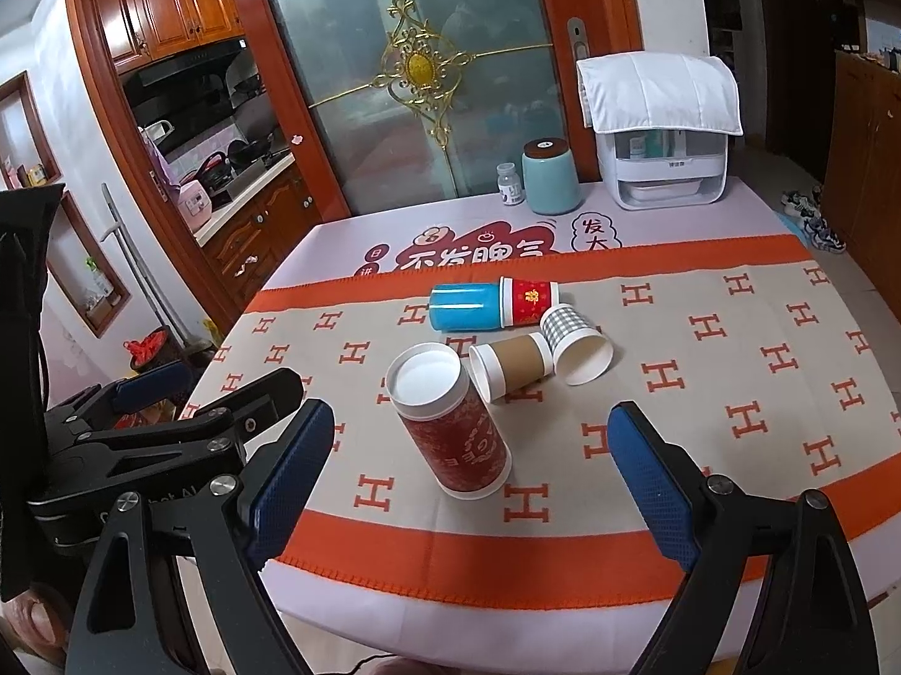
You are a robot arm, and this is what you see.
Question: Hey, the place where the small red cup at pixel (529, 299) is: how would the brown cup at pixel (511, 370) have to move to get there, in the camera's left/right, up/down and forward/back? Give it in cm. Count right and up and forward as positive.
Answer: (3.2, 8.0, 7.7)

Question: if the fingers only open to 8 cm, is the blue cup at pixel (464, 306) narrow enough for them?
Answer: Yes.

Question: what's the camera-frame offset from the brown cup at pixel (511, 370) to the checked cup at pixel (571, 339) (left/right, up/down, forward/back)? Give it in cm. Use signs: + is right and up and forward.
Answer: (6.6, 3.4, -1.1)

